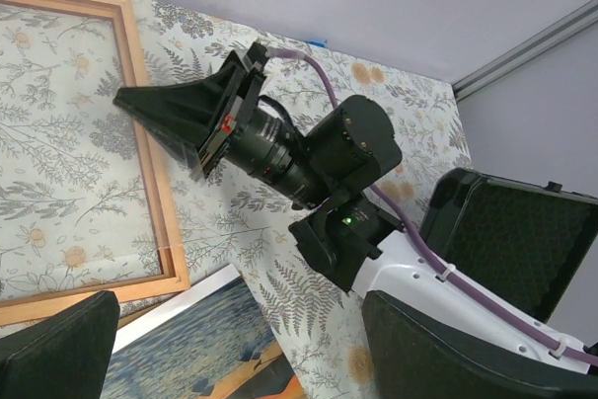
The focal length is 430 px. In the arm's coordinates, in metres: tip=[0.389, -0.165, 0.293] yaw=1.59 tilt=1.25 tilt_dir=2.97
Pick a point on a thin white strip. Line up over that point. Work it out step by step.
Thin white strip: pixel (140, 326)
Spot straight below the gripper: (87, 347)
Offset right in the image ≈ 0.045 m
Offset up in the image ≈ 0.021 m
Image right, in the arm's axes = (cos(yaw), sin(yaw)) = (cos(1.59), sin(1.59)) = (-0.019, 1.000)
Image up, in the arm's axes = (-sin(yaw), cos(yaw)) = (-1.000, -0.019)
Move = offset right · image right + offset up · image up = 0.045 · (-0.019, 1.000) + 0.021 · (-1.000, -0.019) = (-0.022, 0.045) m
Target = tip + move = (0.389, -0.165) + (-0.022, 0.045) = (0.367, -0.120) m
Distance to move = √((-0.022)² + 0.045²) = 0.050 m
Lined up before the move (within 0.02 m)? 0.050 ≥ 0.02, so no
